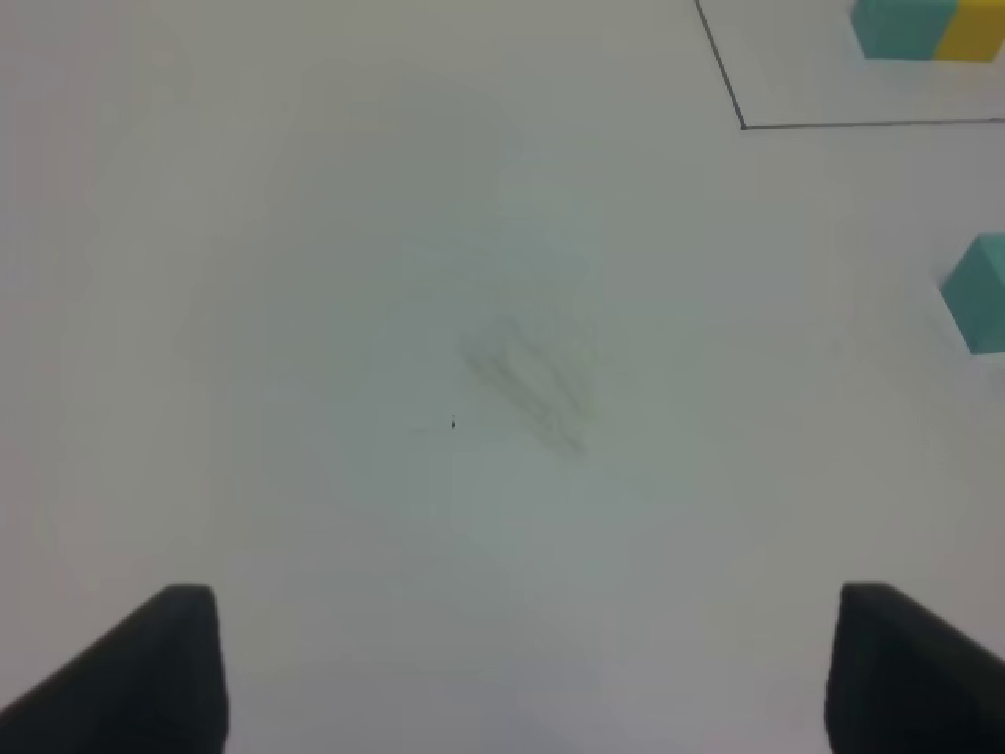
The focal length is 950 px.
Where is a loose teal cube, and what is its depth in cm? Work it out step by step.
Position in the image: (980, 292)
Opposite edges: (972, 242), (972, 352)
Span in the image = 352 - 242 = 110 px
Real span ≈ 5.0 cm
Depth = focal length * real span / span in the image = 950 * 5.0 / 110 = 43.2 cm
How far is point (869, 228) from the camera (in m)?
0.48
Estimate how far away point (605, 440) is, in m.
0.40
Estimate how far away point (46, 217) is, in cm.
45.8
